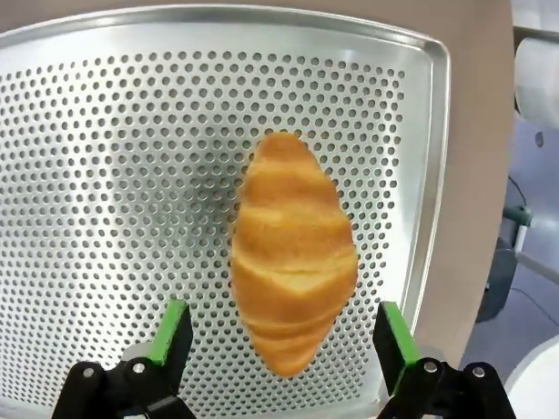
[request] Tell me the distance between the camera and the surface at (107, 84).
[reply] Around 15.6 cm.
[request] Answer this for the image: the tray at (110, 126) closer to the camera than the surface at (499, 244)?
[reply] yes
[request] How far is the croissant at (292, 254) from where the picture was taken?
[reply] 14.9 cm, roughly.
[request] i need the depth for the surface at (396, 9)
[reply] I'd say 17.3 cm.
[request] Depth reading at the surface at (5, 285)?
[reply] I'd estimate 16.7 cm.
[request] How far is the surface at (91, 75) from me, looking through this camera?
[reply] About 15.3 cm.
